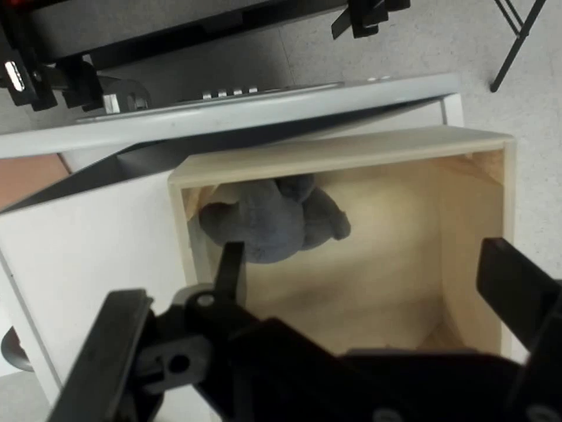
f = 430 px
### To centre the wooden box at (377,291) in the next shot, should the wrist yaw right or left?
right

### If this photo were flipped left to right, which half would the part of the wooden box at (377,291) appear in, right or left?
left

